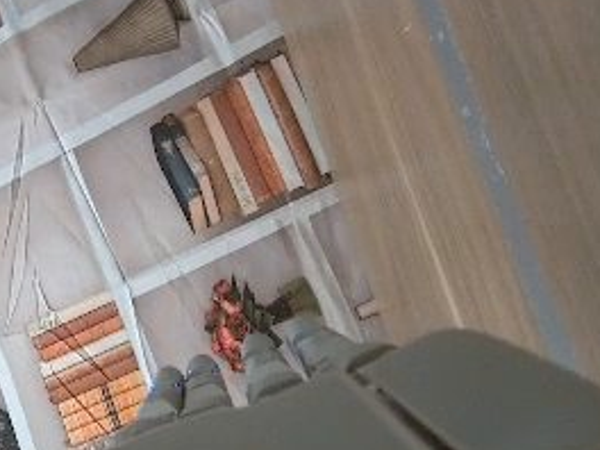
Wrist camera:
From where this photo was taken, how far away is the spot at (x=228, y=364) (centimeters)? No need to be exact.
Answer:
52
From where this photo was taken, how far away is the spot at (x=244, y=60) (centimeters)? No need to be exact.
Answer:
58
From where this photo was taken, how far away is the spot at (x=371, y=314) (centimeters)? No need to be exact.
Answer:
55
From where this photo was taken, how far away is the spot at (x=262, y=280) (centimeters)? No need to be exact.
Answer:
54
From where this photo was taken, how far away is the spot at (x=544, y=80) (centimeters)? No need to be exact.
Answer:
25
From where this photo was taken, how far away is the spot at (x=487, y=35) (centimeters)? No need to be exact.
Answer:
27
